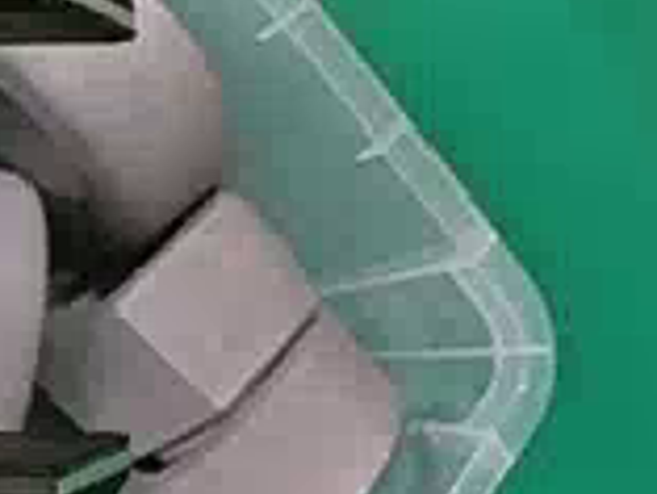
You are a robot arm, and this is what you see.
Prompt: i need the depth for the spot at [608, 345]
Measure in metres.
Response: Approximately 0.507 m.

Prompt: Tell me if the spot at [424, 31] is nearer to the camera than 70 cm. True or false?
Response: True.

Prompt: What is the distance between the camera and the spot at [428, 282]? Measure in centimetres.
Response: Approximately 32.0 cm.

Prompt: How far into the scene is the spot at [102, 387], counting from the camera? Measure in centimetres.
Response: Approximately 31.0 cm.

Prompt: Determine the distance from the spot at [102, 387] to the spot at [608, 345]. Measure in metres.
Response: Approximately 0.305 m.

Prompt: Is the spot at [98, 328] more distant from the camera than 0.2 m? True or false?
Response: True.

